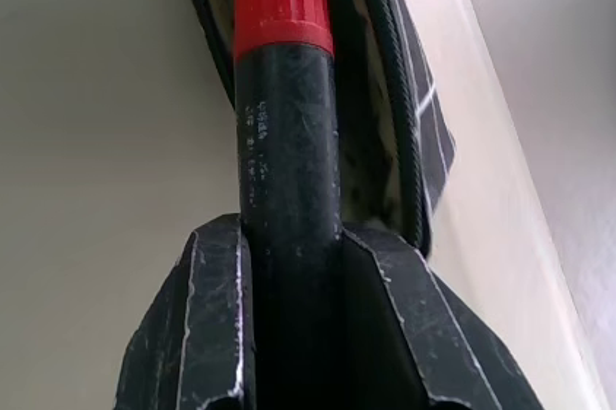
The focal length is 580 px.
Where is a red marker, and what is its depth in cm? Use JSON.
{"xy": [283, 86], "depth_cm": 9.4}
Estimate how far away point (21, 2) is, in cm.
16.3
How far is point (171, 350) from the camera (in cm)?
6.1
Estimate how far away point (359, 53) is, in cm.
10.9
